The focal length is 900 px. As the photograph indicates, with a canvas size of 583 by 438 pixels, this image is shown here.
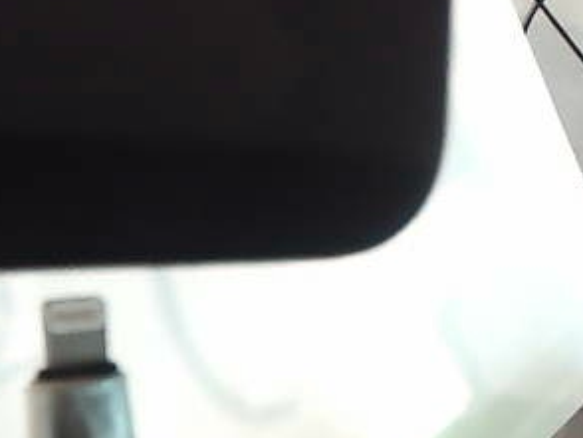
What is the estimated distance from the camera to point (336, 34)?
7.7cm

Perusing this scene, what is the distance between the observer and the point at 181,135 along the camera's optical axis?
0.229ft

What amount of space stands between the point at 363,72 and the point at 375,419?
0.872ft

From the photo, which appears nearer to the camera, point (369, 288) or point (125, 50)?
point (125, 50)

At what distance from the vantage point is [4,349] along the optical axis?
0.245 meters

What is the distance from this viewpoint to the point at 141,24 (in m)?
0.067

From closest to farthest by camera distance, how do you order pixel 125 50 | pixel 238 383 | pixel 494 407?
pixel 125 50 < pixel 238 383 < pixel 494 407

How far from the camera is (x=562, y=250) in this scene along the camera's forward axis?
414 mm

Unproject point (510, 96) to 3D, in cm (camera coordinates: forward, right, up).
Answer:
(40.8, 9.4, 5.3)

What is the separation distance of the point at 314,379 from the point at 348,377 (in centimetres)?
1.6

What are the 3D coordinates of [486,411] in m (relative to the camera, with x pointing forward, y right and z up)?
(0.368, 0.078, -0.077)

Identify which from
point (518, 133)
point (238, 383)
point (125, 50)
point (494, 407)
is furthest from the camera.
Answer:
point (518, 133)

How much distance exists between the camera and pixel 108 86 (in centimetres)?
6.6

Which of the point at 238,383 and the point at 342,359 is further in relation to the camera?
the point at 342,359

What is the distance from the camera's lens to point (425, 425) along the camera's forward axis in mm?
346

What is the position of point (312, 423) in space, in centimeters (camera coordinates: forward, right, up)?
(31.1, 0.7, -7.1)

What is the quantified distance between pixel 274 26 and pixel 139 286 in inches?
8.31

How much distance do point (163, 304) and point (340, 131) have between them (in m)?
0.210

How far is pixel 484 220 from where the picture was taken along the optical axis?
38.6 centimetres

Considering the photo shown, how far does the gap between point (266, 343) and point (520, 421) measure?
13.3cm

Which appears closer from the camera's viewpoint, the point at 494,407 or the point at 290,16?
the point at 290,16

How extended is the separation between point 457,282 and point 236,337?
0.112 metres

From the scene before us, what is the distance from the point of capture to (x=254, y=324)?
11.91 inches
